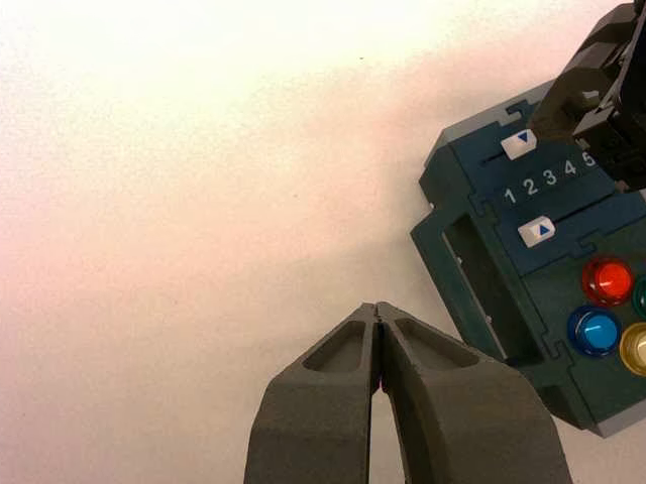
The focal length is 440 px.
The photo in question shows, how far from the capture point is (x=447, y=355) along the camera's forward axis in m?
0.10

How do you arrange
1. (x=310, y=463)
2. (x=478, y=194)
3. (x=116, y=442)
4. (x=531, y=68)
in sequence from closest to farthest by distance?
1. (x=310, y=463)
2. (x=478, y=194)
3. (x=116, y=442)
4. (x=531, y=68)

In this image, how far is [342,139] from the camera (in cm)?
38.3

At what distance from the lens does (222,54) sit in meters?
0.40

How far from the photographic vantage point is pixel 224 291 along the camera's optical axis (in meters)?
0.37

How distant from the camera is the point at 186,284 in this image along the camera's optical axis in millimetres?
371

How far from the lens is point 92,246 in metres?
0.38

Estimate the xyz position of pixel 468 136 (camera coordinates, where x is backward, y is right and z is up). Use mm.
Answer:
(-287, 98, 71)

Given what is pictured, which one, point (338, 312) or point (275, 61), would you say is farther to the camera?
point (275, 61)

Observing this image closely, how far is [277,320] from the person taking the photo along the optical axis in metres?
0.36

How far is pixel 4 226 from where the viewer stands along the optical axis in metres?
0.39

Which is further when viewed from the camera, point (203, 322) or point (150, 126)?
point (150, 126)

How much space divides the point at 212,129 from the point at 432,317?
250mm

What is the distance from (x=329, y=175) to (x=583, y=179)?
0.20m

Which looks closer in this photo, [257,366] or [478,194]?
[478,194]

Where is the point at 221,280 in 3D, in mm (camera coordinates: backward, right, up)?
(-370, -84, -33)

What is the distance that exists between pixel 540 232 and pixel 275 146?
228mm

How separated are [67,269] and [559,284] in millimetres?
382

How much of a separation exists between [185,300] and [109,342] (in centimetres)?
7.0

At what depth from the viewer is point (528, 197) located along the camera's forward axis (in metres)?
0.28

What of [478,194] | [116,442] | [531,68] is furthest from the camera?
[531,68]

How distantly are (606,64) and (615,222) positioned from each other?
4.89 inches

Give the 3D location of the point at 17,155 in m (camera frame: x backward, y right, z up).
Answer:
(-0.398, -0.268, 0.076)
